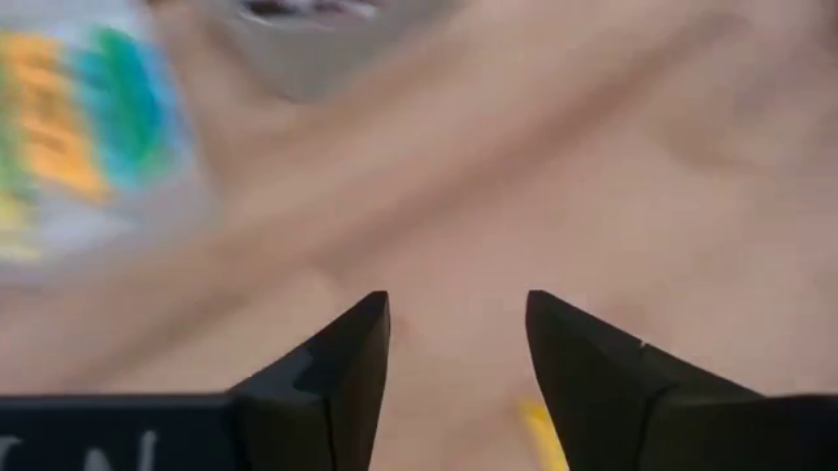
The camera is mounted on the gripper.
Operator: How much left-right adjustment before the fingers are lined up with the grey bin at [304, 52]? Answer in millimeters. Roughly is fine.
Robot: About 92 millimeters to the left.
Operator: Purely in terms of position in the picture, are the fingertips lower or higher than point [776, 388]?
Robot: The fingertips are higher in the picture.
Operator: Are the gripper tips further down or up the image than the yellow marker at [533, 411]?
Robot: The gripper tips are further up in the image.
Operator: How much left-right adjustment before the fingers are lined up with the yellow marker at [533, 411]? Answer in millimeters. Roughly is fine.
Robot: About 57 millimeters to the right.
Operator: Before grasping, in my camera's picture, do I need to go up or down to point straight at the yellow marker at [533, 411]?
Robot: Move the hand down.
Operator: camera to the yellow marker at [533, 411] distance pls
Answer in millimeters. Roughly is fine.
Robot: 257 millimeters, roughly.
